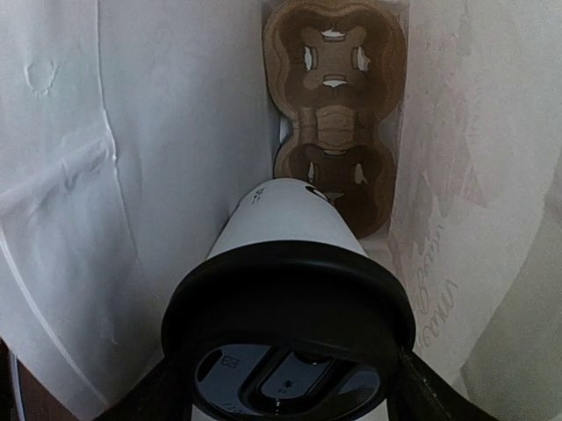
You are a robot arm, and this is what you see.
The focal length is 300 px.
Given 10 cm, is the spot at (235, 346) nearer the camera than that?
yes
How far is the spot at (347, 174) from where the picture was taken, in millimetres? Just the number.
277
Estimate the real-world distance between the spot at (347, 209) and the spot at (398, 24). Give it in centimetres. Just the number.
17.8
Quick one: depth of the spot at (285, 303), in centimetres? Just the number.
7.4
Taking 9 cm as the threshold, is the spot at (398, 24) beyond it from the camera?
yes
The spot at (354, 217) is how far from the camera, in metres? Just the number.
0.283
